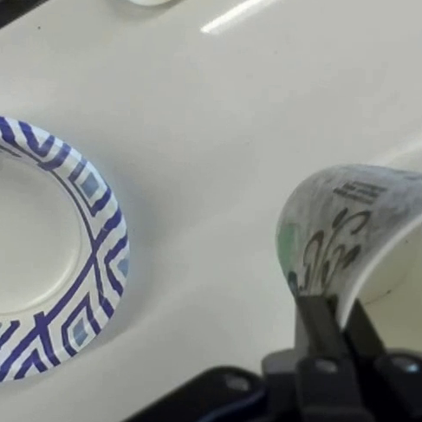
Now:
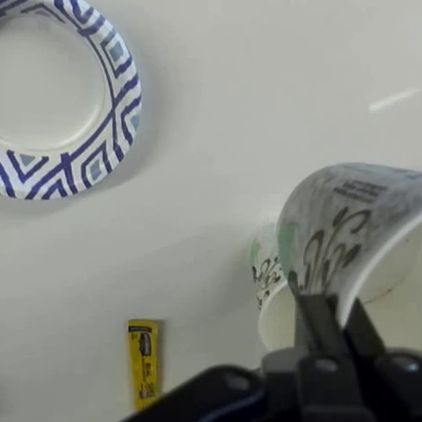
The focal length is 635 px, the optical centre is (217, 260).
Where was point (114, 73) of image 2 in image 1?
[90, 210]
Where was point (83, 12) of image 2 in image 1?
[41, 143]
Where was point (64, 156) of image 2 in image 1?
[39, 317]
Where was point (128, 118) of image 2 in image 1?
[114, 263]
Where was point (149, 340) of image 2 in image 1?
out of view
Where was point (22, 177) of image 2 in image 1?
out of view
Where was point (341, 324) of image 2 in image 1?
on the gripper
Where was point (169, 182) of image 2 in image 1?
[174, 327]
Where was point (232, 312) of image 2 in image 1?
out of view
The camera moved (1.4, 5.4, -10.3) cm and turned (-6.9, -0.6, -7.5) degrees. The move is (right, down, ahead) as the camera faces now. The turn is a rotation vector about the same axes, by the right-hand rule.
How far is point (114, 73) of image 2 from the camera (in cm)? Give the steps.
In image 1: (90, 210)
Lens distortion: small
Corrected for the turn = (90, 210) rotated by (6.9, 0.6, 7.5) degrees = (107, 116)
Disparity in y = 116 - 73 = 43 px
Pixels from centre = 116 - 260 = -144 px
Depth = (focal length × move down - pixels from centre × move ahead) / disparity = (635 × 5.4 - (-144) × (-10.3)) / 43 = (3429 - 1483.2) / 43 = 1945.8 / 43 = 45.3 cm
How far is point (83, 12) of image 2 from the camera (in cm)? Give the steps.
In image 1: (41, 143)
Lens distortion: small
Corrected for the turn = (41, 143) rotated by (6.9, 0.6, 7.5) degrees = (65, 40)
Disparity in y = 40 - 12 = 28 px
Pixels from centre = 40 - 260 = -220 px
Depth = (focal length × move down - pixels from centre × move ahead) / disparity = (635 × 5.4 - (-220) × (-10.3)) / 28 = (3429 - 2266) / 28 = 1163 / 28 = 41.5 cm
